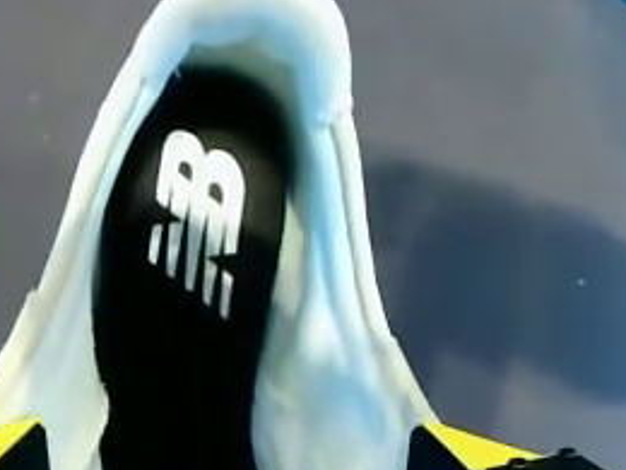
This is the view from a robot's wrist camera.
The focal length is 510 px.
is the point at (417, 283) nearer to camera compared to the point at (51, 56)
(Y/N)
N
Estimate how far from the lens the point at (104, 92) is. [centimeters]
19.6cm
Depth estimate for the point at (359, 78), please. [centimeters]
23.7cm
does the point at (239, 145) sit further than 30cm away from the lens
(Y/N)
N
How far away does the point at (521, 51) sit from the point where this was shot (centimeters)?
27.8cm
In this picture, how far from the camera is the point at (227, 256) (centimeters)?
16.3cm
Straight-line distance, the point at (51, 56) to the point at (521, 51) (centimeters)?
25.9cm
